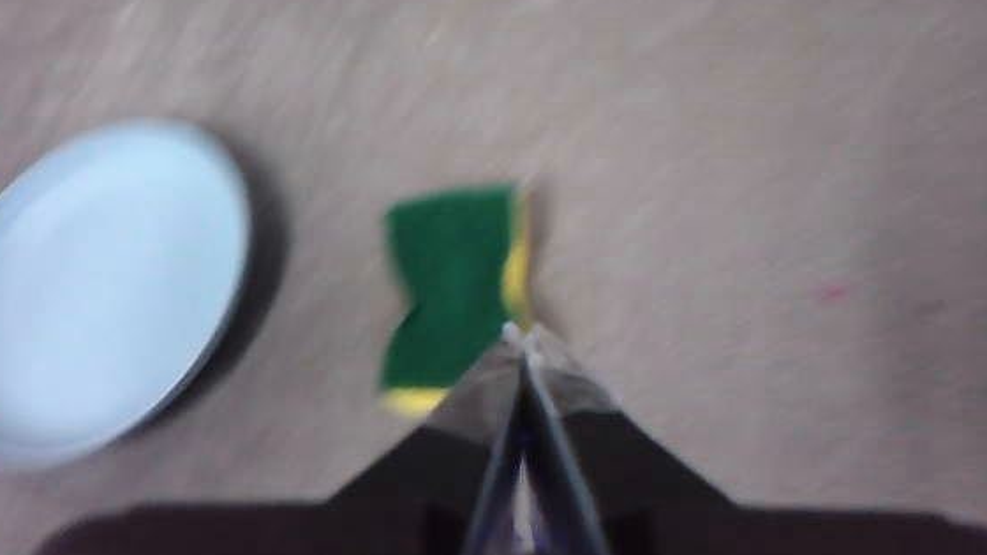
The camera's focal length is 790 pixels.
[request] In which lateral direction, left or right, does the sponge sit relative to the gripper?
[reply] left
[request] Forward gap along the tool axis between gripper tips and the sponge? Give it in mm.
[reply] approx. 230mm
